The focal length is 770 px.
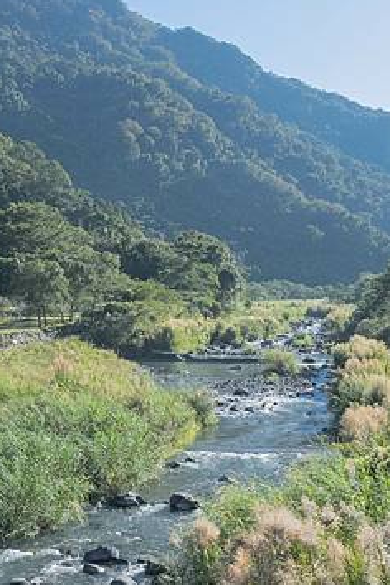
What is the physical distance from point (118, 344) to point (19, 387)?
29214 mm

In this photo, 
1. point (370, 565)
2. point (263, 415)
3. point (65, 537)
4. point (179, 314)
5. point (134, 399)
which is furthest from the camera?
point (179, 314)

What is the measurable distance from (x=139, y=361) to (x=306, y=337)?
16502 millimetres

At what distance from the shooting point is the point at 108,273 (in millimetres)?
65992

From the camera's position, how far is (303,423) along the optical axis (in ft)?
93.2

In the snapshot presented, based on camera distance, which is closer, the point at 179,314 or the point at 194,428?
the point at 194,428

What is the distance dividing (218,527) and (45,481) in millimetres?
5660

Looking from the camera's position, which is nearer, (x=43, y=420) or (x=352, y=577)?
(x=352, y=577)

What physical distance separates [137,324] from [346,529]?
4505cm

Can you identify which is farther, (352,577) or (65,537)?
(65,537)

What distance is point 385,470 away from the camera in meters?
12.8

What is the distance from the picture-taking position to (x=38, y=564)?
45.1 feet

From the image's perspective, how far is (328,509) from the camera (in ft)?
31.2

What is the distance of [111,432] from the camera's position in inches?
777

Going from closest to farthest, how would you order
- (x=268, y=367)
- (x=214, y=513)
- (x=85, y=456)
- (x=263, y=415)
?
(x=214, y=513) → (x=85, y=456) → (x=263, y=415) → (x=268, y=367)

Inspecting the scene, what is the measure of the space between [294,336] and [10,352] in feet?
114

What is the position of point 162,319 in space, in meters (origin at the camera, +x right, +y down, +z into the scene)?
(-2.40, 2.05, 57.37)

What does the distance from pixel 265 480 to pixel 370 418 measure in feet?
9.99

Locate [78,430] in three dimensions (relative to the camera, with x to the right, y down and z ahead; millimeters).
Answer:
(-3007, 3567, 19790)

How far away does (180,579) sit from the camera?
446 inches

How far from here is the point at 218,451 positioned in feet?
76.6

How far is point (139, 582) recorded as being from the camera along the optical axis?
1289 centimetres

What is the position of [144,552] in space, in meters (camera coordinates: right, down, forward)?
(-0.95, 4.93, 14.45)
